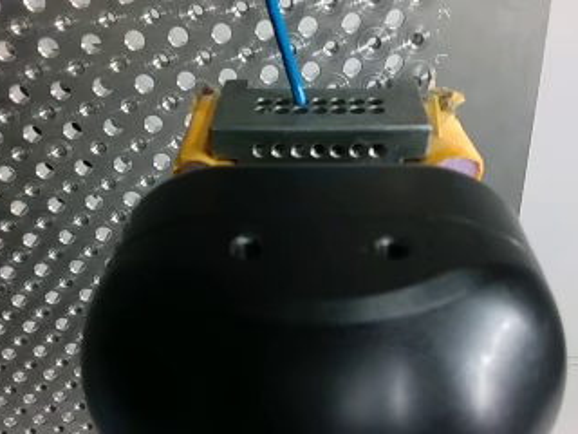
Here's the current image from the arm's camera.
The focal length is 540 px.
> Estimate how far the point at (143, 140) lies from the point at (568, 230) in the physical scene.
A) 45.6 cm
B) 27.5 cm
A)
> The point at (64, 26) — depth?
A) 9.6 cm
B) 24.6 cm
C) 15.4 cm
B)
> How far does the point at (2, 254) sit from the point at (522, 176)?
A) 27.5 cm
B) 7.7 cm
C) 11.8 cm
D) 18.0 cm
A)
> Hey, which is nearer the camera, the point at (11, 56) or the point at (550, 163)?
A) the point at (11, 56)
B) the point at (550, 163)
A)
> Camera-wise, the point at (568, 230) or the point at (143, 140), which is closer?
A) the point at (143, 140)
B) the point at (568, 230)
A)
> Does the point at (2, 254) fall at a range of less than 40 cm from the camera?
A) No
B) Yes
B)
